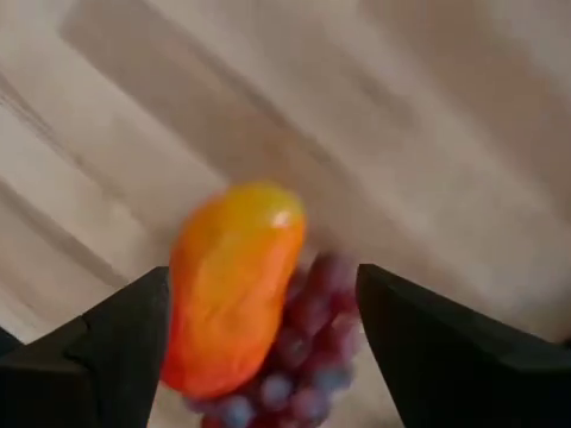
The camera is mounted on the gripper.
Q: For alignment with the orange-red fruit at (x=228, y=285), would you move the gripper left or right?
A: left
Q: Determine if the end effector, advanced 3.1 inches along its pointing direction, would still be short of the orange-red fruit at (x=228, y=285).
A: nope
